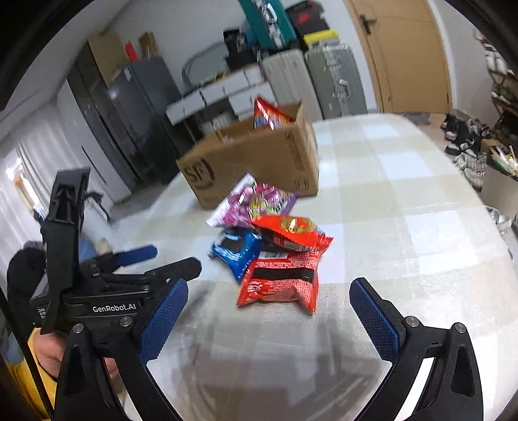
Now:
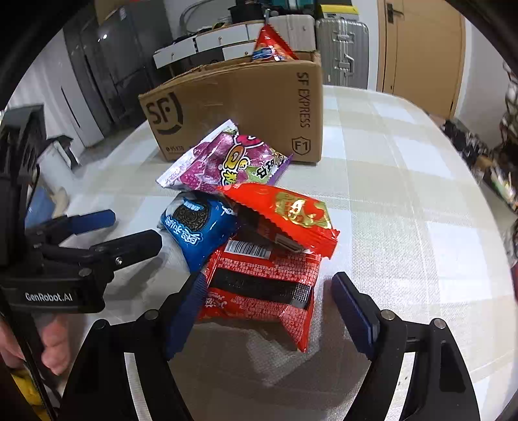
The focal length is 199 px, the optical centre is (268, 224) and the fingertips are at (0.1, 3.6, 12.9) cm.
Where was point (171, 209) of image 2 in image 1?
[218, 241]
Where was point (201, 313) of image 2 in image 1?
[245, 296]
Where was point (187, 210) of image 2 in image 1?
[230, 241]
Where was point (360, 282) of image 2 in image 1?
[353, 268]
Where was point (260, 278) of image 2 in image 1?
[282, 269]
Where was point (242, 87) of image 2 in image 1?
[252, 150]
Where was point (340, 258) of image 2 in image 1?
[334, 253]
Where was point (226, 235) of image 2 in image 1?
[258, 250]
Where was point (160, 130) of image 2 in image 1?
[197, 186]
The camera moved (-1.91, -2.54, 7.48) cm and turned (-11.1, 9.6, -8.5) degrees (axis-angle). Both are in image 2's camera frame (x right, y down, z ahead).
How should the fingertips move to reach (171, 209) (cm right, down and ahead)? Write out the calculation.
In image 1: (218, 241)
Lens distortion: too large to triangulate
Depth ~ 15.6 cm
Right of the camera ~ -8.3 cm
Down from the camera ~ -1.4 cm
From the fingertips = (right, down, depth) - fingertips = (-8.3, -1.4, 15.6) - (0.1, 3.6, 12.9) = (-8.4, -5.0, 2.7) cm
Between the fingers? no
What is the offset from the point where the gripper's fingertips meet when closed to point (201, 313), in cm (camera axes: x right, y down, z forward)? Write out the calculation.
In image 1: (245, 296)
Lens distortion: significant, but it mostly cancels in the depth
Corrected for the turn = (245, 296) rotated by (11.1, -9.6, 8.5) degrees = (205, 250)
Disparity in y = 250 - 313 = -63 px
Pixels from centre = 250 - 224 = 26 px
Depth = (focal length * move down - pixels from centre * move ahead) / disparity = (199 * (-2.54) - 26 * 7.48) / (-63) = (-505.46 - 194.48) / (-63) = -699.94 / (-63) = 11.1 cm
Right of the camera ~ -4.2 cm
Down from the camera ~ 5.6 cm
From the fingertips = (right, down, depth) - fingertips = (-4.2, 5.6, 11.1) - (0.1, 3.6, 12.9) = (-4.3, 2.0, -1.8) cm
Between the fingers? maybe
